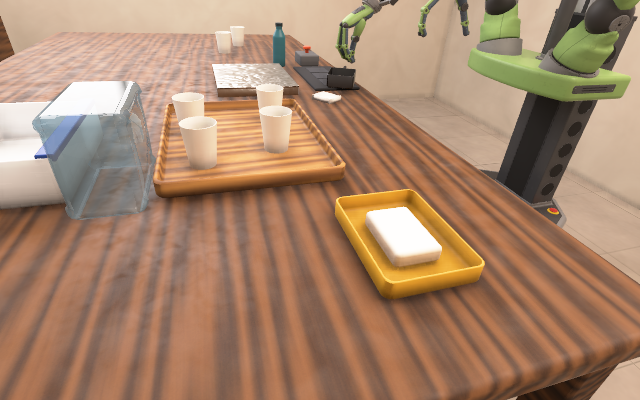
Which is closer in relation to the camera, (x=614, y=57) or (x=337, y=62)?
(x=614, y=57)

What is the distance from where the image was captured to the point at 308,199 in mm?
700

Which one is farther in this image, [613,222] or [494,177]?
[613,222]

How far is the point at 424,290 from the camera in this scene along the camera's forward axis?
499 mm

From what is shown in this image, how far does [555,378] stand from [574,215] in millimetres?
2072

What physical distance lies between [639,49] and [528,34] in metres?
0.845

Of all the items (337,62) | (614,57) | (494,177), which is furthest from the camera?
(337,62)

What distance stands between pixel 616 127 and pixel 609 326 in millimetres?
2420

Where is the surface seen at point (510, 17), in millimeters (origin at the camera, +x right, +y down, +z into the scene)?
(754, -722, 1425)

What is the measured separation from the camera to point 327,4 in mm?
3244

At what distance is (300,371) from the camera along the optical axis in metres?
0.398

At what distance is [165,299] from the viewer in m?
0.474

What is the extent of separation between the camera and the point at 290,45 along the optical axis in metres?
2.126

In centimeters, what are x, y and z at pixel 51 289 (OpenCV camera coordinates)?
(-35.6, 11.9, 47.8)

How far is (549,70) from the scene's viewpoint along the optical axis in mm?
1207

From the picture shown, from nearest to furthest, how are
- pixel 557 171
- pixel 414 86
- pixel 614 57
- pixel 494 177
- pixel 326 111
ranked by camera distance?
1. pixel 326 111
2. pixel 614 57
3. pixel 557 171
4. pixel 494 177
5. pixel 414 86

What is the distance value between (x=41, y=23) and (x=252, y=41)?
1836 millimetres

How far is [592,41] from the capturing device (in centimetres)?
110.5

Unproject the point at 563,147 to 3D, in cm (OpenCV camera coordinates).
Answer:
(102.2, -22.0, 151.2)

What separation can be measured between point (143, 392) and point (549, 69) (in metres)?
1.416

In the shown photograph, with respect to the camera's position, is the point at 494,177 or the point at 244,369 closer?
the point at 244,369

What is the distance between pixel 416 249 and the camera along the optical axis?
534 millimetres

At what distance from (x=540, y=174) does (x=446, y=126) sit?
179.3 centimetres
